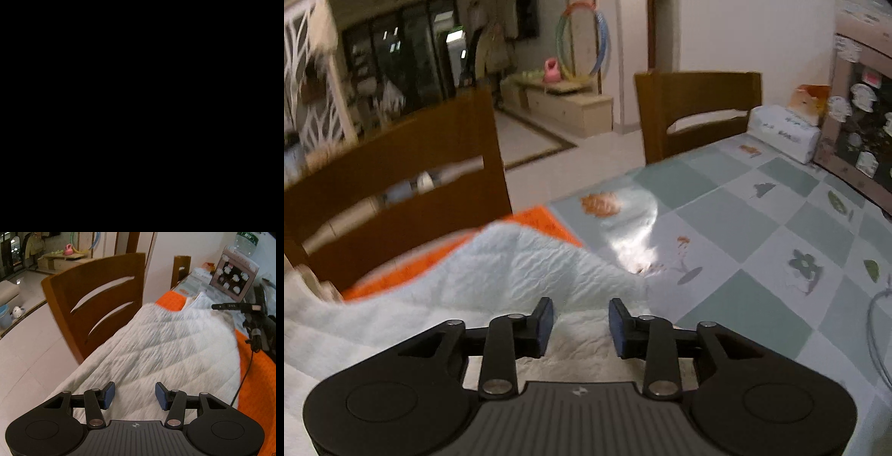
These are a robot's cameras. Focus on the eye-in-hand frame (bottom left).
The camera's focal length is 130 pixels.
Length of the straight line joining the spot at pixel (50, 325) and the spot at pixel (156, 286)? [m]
roughly 1.195 metres
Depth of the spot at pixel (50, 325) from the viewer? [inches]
roughly 48.9 inches
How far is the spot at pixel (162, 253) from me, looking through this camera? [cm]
roughly 96.9 centimetres
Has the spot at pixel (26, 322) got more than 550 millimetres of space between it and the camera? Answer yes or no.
yes
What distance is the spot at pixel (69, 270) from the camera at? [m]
roughly 0.242 metres
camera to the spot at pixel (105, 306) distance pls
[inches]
roughly 17.1 inches
